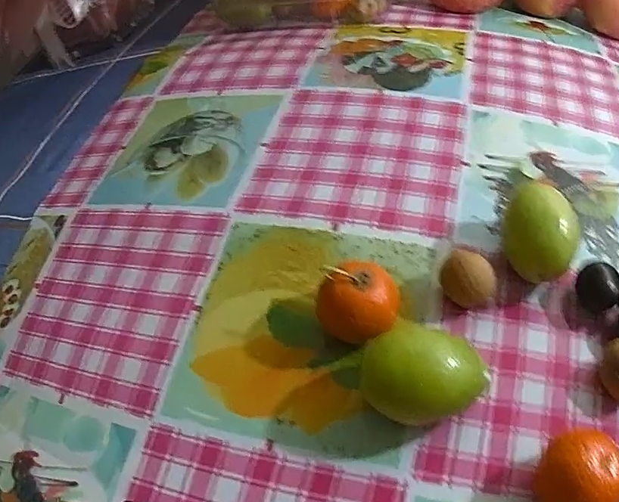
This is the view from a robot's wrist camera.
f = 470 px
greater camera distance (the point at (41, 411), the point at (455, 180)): The point at (455, 180).
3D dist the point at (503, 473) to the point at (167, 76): 393 mm.
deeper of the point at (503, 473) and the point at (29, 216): The point at (29, 216).
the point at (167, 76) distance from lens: 385 mm.
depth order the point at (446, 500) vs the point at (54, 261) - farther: The point at (54, 261).
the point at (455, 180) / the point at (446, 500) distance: 176 mm.
